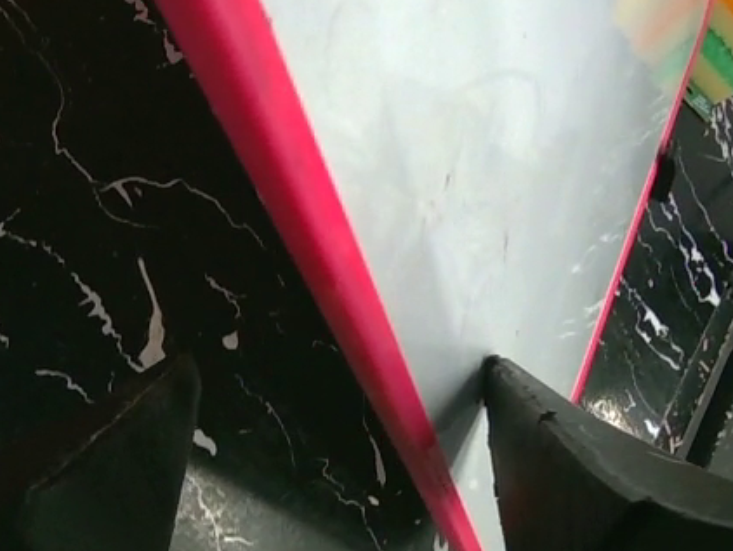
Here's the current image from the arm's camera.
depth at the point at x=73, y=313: 19 cm
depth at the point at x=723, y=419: 39 cm
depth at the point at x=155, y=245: 21 cm
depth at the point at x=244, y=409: 22 cm
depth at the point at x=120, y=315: 20 cm
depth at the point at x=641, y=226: 37 cm
